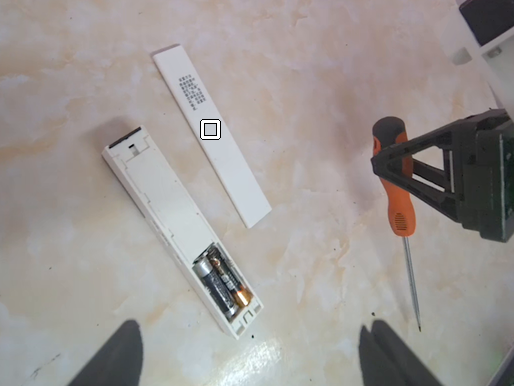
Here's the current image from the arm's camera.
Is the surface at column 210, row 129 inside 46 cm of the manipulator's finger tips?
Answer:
Yes
